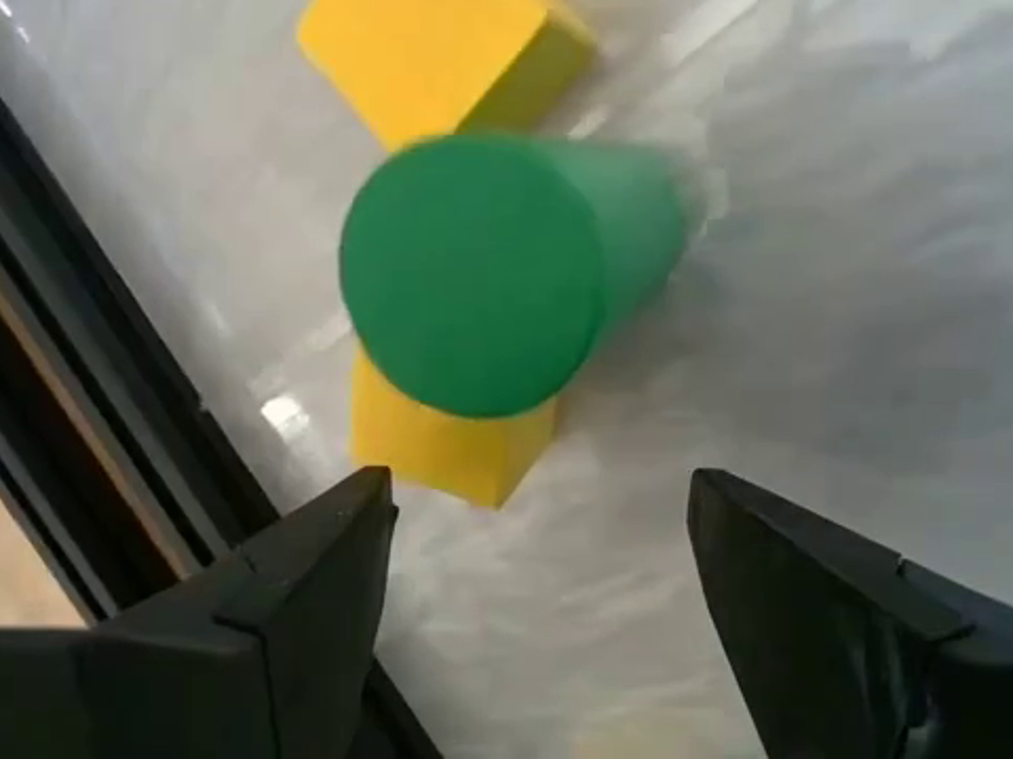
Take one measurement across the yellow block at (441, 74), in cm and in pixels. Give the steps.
True span ≈ 4.0 cm
Edges: (328, 74), (577, 74)
Apparent span = 577 − 328 = 249 px
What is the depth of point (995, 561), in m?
0.111
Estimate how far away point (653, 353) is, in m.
0.123
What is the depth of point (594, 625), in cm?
14.5
